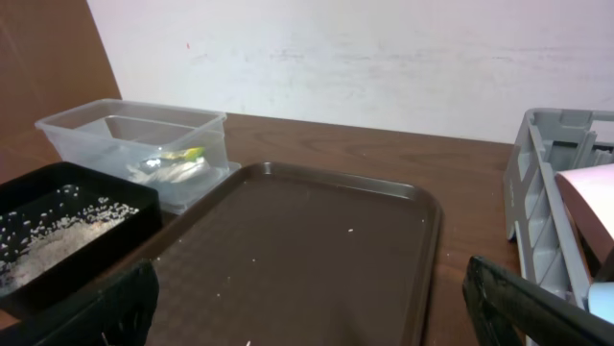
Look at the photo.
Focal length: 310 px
Along the viewing direction, how far away is the rack wall near (537, 183)? Answer: about 28.9 cm
Of point (398, 247) and point (362, 320), which lies nearer to the camera? Answer: point (362, 320)
How far away from the viewer does point (177, 178) sit? Answer: about 40.7 cm
How far is point (350, 36) away from the rack wall near (537, 183)? Answer: about 40.4 cm
Guess how far point (350, 36) is from the lens. Answer: about 56.9 cm
